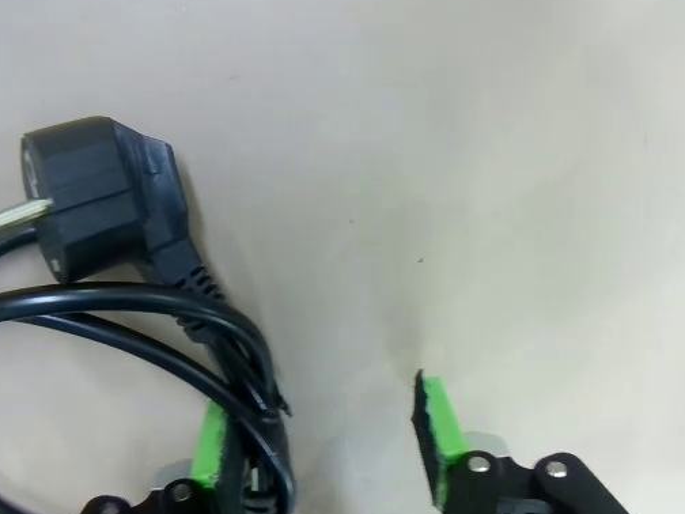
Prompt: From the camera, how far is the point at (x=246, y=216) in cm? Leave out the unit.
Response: 13.8

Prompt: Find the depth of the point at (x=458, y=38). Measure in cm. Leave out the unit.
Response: 13.4

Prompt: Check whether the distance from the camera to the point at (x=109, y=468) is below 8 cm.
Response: No.

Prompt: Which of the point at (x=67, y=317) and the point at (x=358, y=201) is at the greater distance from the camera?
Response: point at (x=358, y=201)

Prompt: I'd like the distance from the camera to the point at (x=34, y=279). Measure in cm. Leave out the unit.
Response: 12.9

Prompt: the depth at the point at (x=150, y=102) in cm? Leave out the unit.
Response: 12.3

